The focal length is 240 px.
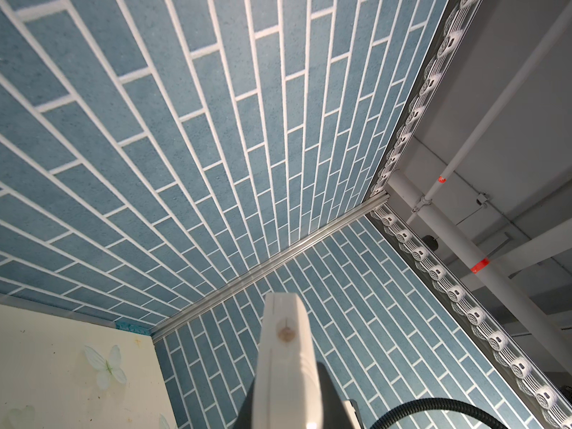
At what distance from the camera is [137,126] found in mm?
316

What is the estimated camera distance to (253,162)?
1.530ft

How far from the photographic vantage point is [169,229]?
0.47m

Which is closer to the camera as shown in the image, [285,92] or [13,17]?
[13,17]

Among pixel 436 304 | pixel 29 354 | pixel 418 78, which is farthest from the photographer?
pixel 436 304

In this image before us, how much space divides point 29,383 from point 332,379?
25.40 inches

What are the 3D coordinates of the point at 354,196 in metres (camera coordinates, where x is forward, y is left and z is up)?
(0.837, -0.238, 0.054)

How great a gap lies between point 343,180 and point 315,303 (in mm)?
378

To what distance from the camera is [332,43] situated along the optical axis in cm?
38.1

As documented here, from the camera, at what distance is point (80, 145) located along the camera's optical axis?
0.30 metres

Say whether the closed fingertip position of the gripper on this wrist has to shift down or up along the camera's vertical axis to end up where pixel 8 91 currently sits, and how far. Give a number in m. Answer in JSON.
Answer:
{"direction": "up", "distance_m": 0.165}

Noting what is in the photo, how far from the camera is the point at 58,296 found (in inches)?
17.47

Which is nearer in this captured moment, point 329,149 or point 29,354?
point 29,354

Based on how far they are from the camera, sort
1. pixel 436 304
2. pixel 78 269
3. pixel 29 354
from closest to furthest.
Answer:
1. pixel 29 354
2. pixel 78 269
3. pixel 436 304

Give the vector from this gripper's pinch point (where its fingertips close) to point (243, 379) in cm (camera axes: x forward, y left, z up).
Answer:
(58.9, 12.6, -39.8)

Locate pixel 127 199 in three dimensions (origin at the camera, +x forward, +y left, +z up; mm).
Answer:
(379, 245, 21)

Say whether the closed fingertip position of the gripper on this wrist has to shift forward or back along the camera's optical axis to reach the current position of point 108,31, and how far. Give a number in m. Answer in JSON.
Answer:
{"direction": "forward", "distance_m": 0.157}

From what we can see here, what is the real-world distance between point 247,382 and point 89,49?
2.455ft

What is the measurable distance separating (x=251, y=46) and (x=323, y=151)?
0.28 metres

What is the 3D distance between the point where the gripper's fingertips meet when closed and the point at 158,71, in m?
0.32

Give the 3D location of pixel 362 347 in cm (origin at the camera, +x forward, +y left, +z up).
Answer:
(70.2, -23.4, -38.0)

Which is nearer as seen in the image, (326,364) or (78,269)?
(78,269)

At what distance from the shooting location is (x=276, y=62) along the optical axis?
355 millimetres

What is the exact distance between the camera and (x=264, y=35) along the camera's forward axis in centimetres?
32.2

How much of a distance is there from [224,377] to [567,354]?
236.7 cm

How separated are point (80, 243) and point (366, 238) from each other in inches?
31.44

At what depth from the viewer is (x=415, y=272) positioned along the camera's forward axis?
80.8cm
